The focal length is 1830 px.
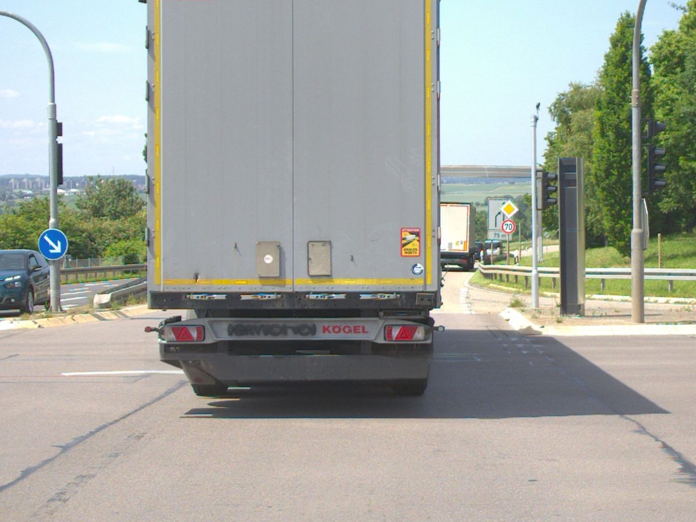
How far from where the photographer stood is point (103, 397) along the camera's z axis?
61.5 ft

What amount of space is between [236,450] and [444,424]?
2.50 metres

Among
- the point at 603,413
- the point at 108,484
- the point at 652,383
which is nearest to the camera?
the point at 108,484

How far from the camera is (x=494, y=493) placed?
11401 mm

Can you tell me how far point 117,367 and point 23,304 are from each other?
685 inches

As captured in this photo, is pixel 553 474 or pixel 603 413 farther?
pixel 603 413

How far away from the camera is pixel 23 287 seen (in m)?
40.4

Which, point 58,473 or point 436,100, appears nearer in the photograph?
point 58,473

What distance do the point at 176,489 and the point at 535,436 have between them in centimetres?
415

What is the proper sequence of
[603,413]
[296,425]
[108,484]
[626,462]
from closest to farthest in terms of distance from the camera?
[108,484] < [626,462] < [296,425] < [603,413]

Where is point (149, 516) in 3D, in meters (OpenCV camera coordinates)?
(-1.14, 1.46, 10.56)

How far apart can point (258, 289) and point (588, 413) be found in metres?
3.67

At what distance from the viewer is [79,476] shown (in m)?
12.3

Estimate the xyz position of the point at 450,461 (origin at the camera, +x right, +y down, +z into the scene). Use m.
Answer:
(0.73, 1.43, 13.11)

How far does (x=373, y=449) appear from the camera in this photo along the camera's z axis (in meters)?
14.0

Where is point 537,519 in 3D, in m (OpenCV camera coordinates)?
(1.08, 1.46, 10.38)

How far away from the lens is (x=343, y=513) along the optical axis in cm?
1061

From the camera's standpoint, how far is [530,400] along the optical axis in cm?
1886

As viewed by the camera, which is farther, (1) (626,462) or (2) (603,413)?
(2) (603,413)

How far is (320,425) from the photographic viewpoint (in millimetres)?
15910

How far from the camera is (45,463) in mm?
12985

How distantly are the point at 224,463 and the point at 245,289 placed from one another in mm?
2599

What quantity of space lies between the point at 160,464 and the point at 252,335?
102 inches
